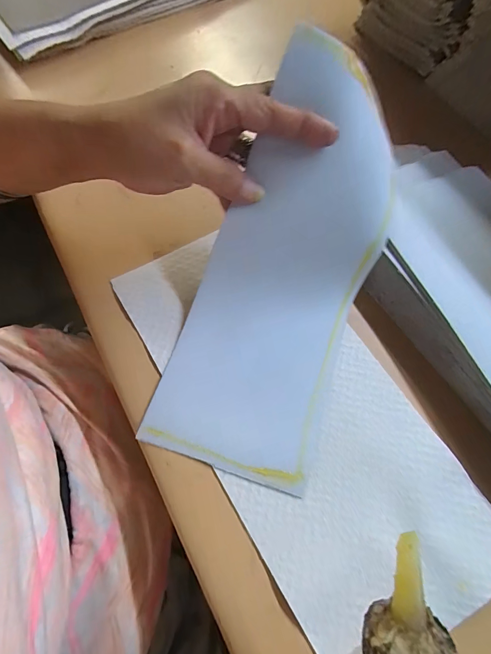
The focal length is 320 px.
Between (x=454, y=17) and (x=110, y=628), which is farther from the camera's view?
(x=454, y=17)

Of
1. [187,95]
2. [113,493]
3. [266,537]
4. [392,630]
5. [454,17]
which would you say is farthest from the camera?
[454,17]

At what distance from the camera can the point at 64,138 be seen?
17.6 centimetres

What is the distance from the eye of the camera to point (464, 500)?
194mm

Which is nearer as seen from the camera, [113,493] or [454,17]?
[113,493]

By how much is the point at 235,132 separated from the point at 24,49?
10.49 inches

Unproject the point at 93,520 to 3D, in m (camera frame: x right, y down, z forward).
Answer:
(-0.098, 0.125, 0.208)

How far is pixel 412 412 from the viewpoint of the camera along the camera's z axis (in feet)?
0.70

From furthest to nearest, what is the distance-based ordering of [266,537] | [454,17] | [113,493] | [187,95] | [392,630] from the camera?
[454,17] → [113,493] → [266,537] → [187,95] → [392,630]

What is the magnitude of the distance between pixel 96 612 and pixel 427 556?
0.20m

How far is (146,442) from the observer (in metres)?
0.20

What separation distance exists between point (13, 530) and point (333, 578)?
0.540 ft

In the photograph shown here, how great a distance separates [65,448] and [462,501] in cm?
25.6

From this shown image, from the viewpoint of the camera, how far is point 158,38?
376 mm

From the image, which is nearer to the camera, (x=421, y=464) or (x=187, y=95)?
(x=187, y=95)

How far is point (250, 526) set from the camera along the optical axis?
0.19m

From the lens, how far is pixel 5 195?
21.2 centimetres

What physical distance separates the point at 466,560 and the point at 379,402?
3.74 inches

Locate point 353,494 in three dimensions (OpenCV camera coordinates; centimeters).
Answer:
(6.5, 10.1, 19.5)

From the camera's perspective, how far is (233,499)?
19.0cm

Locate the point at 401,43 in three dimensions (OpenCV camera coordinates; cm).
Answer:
(16.0, -29.1, 33.1)

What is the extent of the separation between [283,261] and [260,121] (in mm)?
83

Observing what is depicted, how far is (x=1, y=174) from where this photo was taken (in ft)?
0.64
